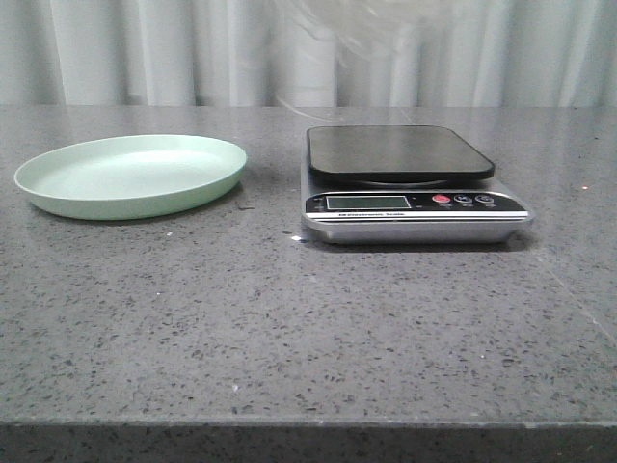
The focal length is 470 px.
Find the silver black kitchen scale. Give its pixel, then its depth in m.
(387, 177), 0.331 m
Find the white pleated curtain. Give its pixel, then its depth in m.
(54, 53), 0.827 m
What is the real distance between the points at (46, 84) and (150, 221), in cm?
63.5
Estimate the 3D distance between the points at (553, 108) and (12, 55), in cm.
89.0
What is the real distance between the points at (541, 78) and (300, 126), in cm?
41.8
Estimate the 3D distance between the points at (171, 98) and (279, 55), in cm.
19.8
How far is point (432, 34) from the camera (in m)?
0.78
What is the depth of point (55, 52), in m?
0.83
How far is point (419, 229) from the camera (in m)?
0.29
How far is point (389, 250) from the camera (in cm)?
30.0
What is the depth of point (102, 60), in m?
0.75
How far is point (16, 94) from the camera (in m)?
0.78
